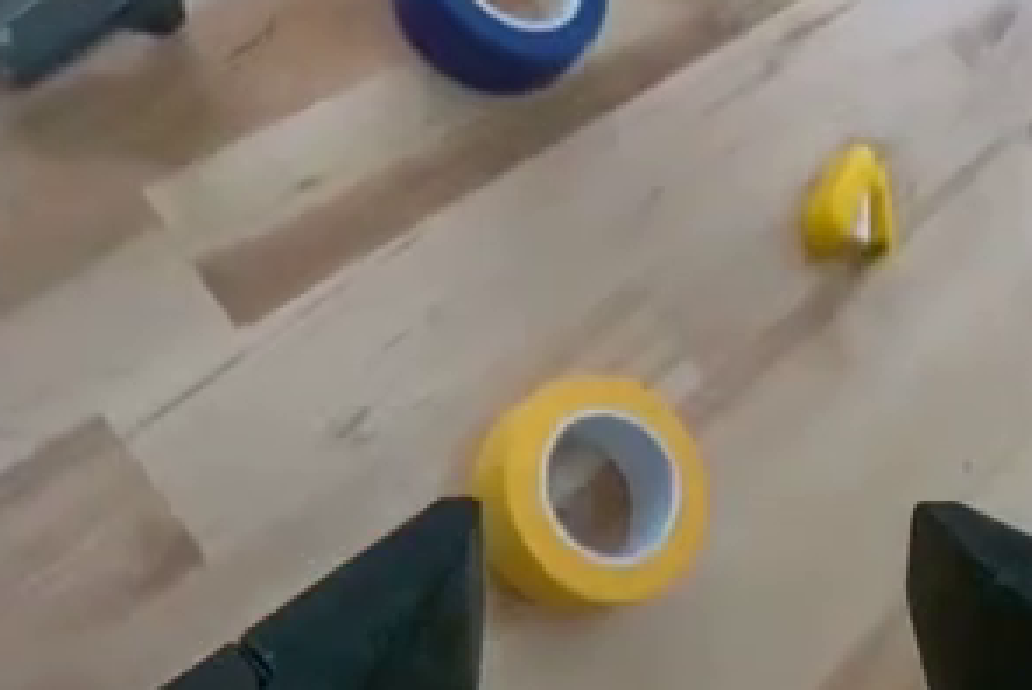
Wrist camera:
<question>Is the width of the yellow tape roll at (x=603, y=415) over 100 millimeters? (yes/no)</question>
<answer>No</answer>
<question>If the robot picked up the yellow tape roll at (x=603, y=415) and carried it over to the blue tape roll at (x=502, y=50), would it move up or down in the image?</question>
<answer>Up</answer>
